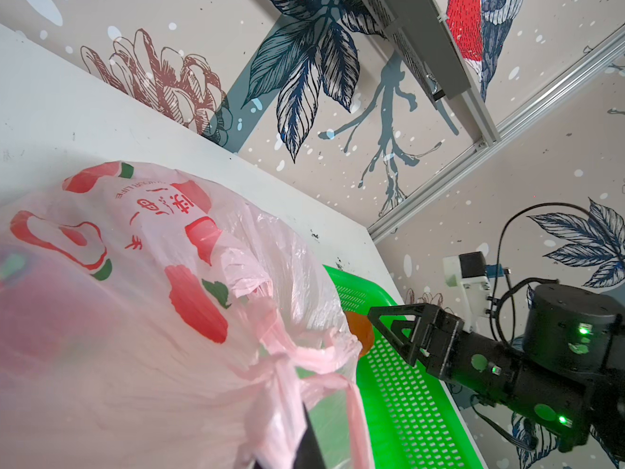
| shallower of point x=459, y=190 and point x=145, y=67 | point x=145, y=67 |
| point x=597, y=154 vs point x=579, y=359 nearer camera | point x=579, y=359 |
| point x=380, y=245 camera depth (cm) | 107.8 |
| 3D distance between point x=579, y=359 and point x=380, y=245 (cm) | 79.2 |
| point x=244, y=217 distance from viewpoint (cm) | 30.0 |
| point x=194, y=5 range from camera (cm) | 46.4 |
